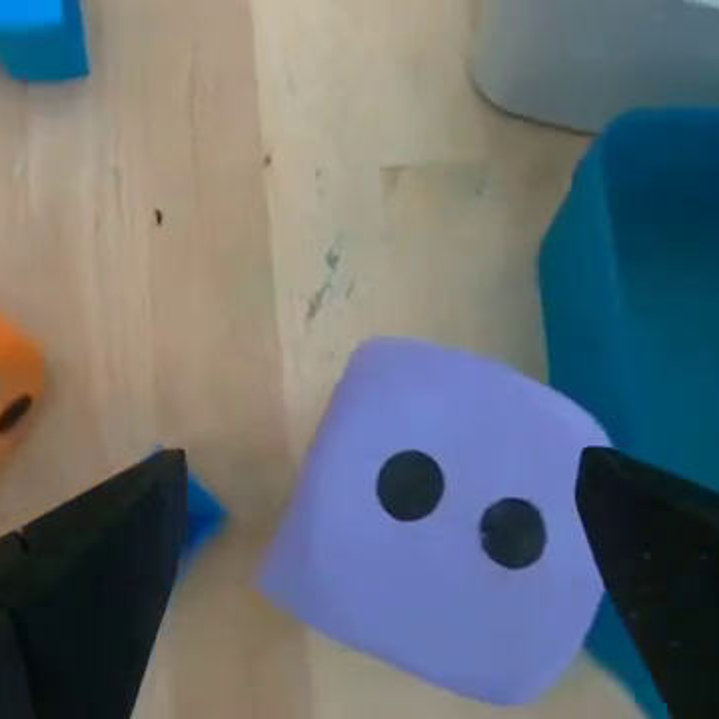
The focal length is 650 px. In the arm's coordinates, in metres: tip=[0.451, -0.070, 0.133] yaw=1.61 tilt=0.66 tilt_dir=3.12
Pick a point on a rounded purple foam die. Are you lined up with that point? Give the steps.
Rounded purple foam die: pixel (428, 560)
Spot straight below the gripper: (353, 498)
Error right in the image ≈ 0.017 m
Error up in the image ≈ -0.015 m
Image right, in the arm's axes = (cos(yaw), sin(yaw)) = (cos(1.61), sin(1.61)) = (-0.039, 0.999)
Image up, in the arm's axes = (-sin(yaw), cos(yaw)) = (-0.999, -0.039)
Move = error right × image right + error up × image up = 0.017 × (-0.039, 0.999) + (-0.015) × (-0.999, -0.039) = (0.014, 0.018) m
New position = tip + move = (0.451, -0.070) + (0.014, 0.018) = (0.465, -0.052) m
Distance to move = √(0.014² + 0.018²) = 0.023 m
Lined up (within 0.02 m)? 0.023 ≥ 0.02, so no
